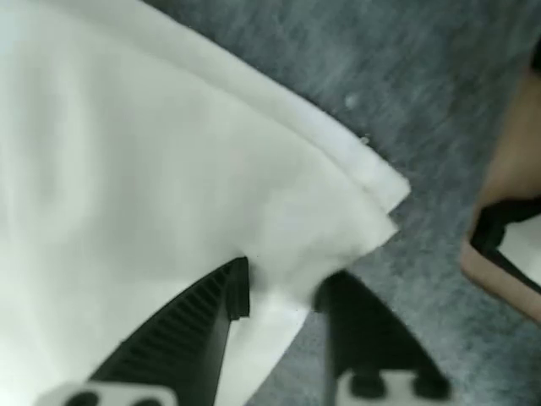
distant one of point (346, 112), point (380, 259): point (380, 259)
camera-to-point (143, 143) distance: 4 inches
camera range to point (112, 261): 5 inches
direct distance point (417, 364)–point (380, 259): 2 inches
lens-to-point (177, 227) distance: 5 inches
Euclidean point (177, 227)–point (112, 261): 1 inch
camera range to point (417, 364): 3 inches
depth to point (188, 373): 3 inches
